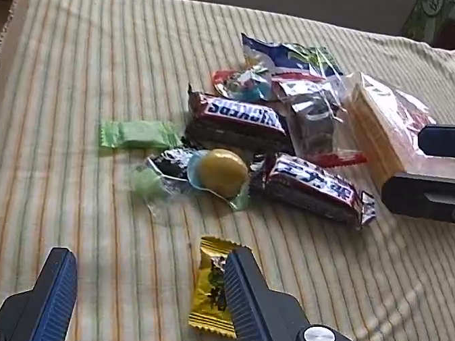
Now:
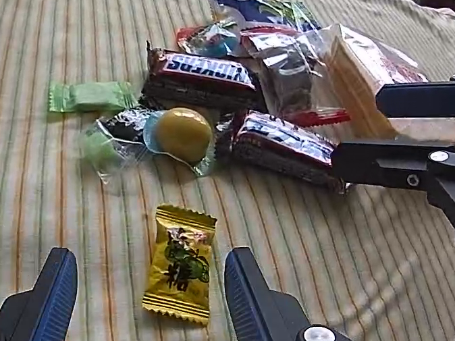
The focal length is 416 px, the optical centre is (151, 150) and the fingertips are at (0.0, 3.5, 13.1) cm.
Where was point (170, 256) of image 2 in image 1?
[212, 281]
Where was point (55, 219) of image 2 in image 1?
[110, 246]
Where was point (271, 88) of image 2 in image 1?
[298, 132]
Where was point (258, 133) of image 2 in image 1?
[287, 174]
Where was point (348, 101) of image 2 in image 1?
[365, 145]
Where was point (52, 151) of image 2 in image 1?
[105, 183]
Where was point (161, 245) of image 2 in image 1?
[205, 271]
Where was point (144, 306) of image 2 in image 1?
[190, 324]
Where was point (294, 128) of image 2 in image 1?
[318, 169]
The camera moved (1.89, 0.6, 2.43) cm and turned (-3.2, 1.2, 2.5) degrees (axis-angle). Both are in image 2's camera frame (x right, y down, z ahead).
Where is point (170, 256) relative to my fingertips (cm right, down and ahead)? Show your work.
Same point in image 1: (212, 281)
Lens distortion: too large to triangulate
Estimated depth ≈ 16.2 cm
Right of the camera = (x - centre x) · depth / focal length = (170 - 151) · 16.2 / 416 = 0.7 cm
Down from the camera = (y - centre y) · depth / focal length = (256 - 150) · 16.2 / 416 = 4.1 cm
From the fingertips = (right, down, depth) - fingertips = (0.7, 4.1, 16.2) - (0.0, 3.5, 13.1) = (0.7, 0.6, 3.1) cm
If I closed now, would that point be between the fingertips? no
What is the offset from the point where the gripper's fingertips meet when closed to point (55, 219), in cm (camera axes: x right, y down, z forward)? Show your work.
Same point in image 1: (110, 246)
Lens distortion: small
Without the rotation = (110, 246) rotated by (3.2, -1.2, -2.5) degrees = (105, 224)
Parallax in x = 105 - 55 = 50 px
Pixels from centre = 105 - 151 = -46 px
Depth = (focal length · move right - pixels from centre · move ahead) / parallax = (416 · 1.89 - (-46) · 2.43) / 50 = (786.24 - (-111.78)) / 50 = 898.02 / 50 = 18.0 cm
Right of the camera ≈ -4.3 cm
Down from the camera ≈ 3.1 cm
From the fingertips = (right, down, depth) - fingertips = (-4.3, 3.1, 18.0) - (0.0, 3.5, 13.1) = (-4.3, -0.4, 4.9) cm
If I closed now, would that point be between the fingertips? no
